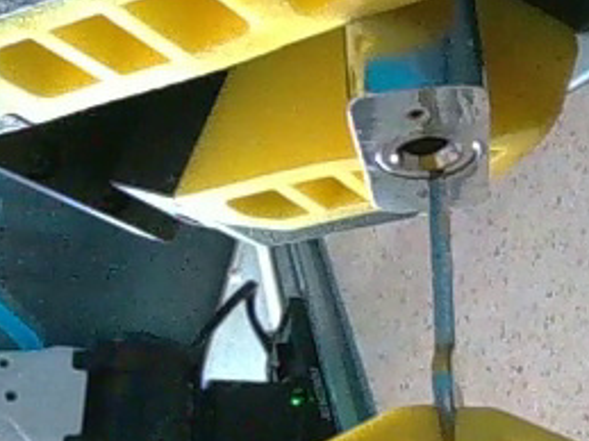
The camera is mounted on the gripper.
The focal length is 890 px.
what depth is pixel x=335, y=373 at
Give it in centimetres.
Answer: 56.2
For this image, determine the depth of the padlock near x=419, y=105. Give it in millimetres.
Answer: 97
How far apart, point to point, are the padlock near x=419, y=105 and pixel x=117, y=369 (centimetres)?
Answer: 46.0
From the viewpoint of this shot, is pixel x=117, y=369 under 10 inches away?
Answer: no
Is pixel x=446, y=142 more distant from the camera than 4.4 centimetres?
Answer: yes
